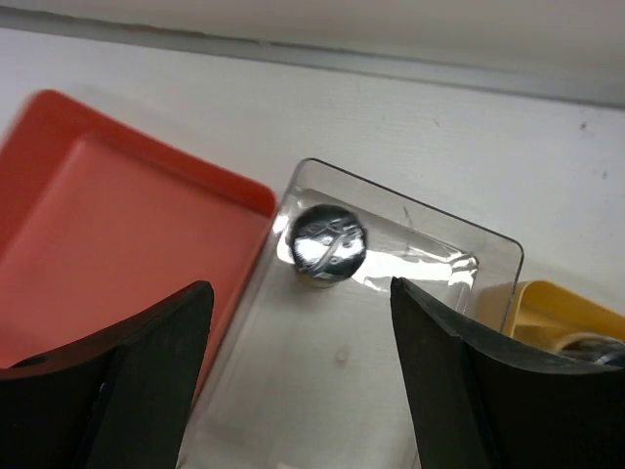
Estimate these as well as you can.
Ignoring sideways offset, the shiny dark-lidded jar is ahead of the fingertips along the tool axis by 0.037 m.
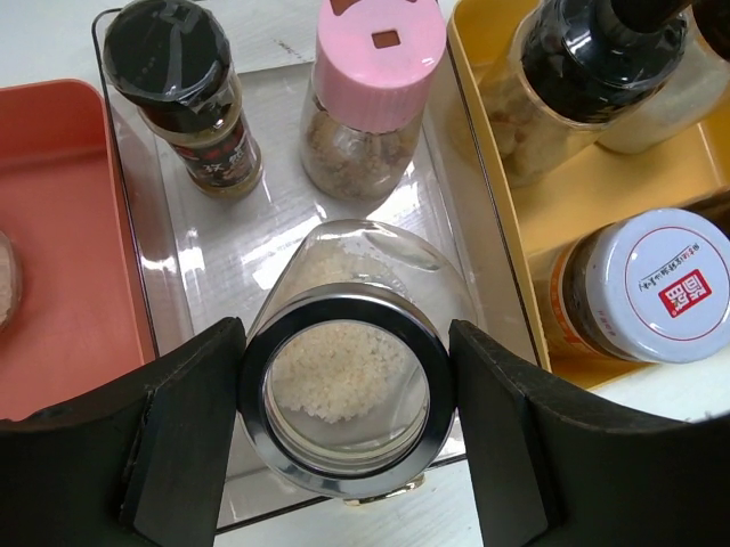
Ignoring sideways offset, the pink-lidded jar at (372, 91) is ahead of the fingertips along the tool axis by 0.064 m.
